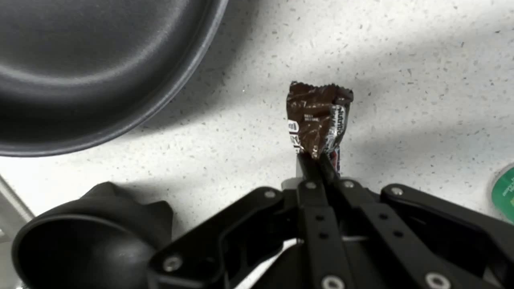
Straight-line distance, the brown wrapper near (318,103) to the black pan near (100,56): 15.2cm.
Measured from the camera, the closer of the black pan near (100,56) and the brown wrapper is the brown wrapper.
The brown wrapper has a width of 3.2cm.
